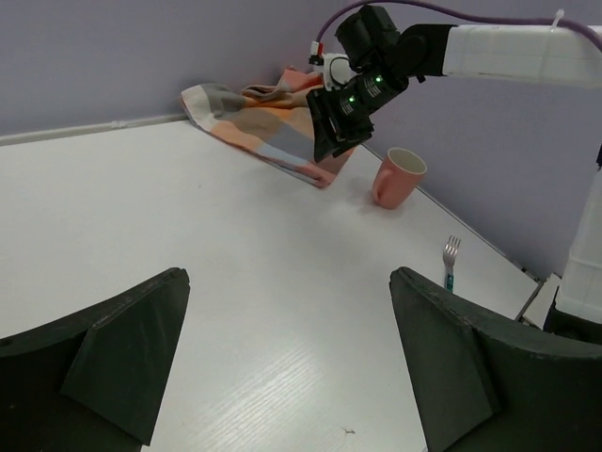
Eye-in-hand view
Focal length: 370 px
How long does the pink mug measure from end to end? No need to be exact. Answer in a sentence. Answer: Lengthwise, the pink mug comes in at around 120 mm.
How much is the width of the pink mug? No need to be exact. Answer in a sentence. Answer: The physical width of the pink mug comes out to 74 mm.
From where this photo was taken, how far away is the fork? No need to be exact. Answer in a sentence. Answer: The camera depth at the fork is 694 mm.
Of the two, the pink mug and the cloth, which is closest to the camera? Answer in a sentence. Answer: Looking at the pink mug and the cloth, the camera sits closer to the pink mug.
